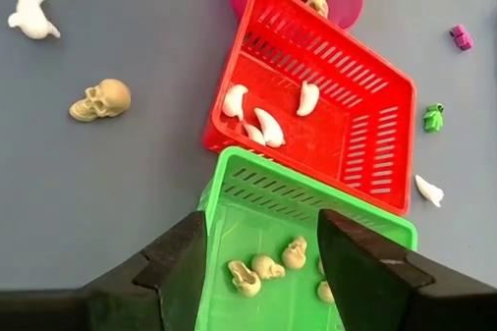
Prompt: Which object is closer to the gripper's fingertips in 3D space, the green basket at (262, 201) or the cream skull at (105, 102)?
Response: green basket

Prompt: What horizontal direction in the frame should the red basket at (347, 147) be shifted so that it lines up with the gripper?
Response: left

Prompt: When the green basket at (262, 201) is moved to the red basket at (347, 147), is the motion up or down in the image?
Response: up

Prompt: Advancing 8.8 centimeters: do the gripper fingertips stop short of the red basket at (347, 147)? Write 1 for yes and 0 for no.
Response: 1

